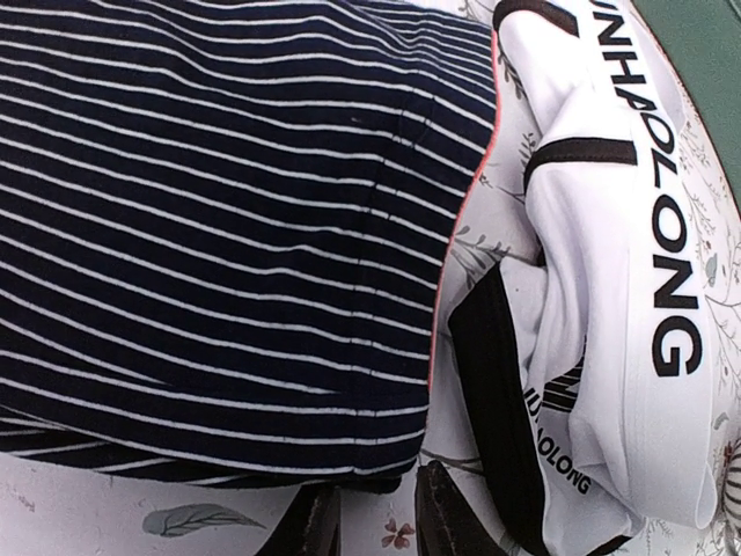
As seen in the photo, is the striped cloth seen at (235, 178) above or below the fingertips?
above

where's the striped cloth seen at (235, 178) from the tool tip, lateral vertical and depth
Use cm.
left by 3.6 / up by 6.9 / forward by 3.4

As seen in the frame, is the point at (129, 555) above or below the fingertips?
below

